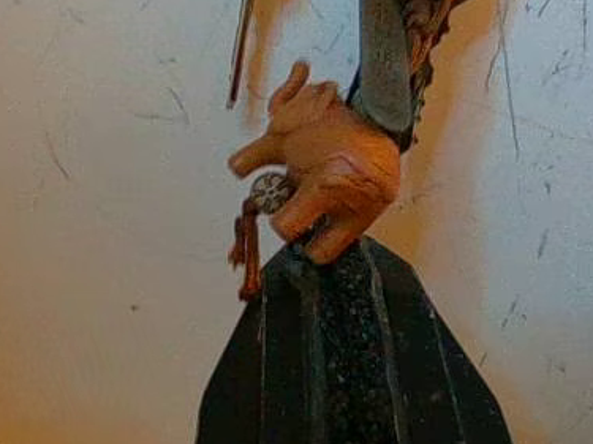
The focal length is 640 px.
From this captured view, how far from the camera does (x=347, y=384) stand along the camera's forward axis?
74mm

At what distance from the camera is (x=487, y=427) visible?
0.07m

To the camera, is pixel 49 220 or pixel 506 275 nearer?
pixel 506 275

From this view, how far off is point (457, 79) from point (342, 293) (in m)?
0.06

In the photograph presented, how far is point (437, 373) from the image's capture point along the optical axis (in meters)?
0.08

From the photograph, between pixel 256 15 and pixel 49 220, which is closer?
pixel 256 15

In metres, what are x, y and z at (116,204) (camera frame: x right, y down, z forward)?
(-0.051, -0.005, 0.178)

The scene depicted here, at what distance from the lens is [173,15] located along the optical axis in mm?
156

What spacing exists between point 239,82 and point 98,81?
0.156 ft

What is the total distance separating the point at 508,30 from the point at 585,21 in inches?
0.51

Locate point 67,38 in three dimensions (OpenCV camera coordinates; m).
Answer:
(-0.065, -0.052, 0.176)

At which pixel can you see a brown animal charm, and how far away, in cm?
[324,165], 9.1 cm

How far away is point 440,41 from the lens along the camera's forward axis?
123 millimetres

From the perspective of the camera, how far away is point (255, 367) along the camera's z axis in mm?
77

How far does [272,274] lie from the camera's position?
0.09 meters

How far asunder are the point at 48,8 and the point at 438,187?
0.404 feet

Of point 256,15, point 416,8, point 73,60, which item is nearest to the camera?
point 416,8

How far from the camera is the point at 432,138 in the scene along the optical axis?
130mm
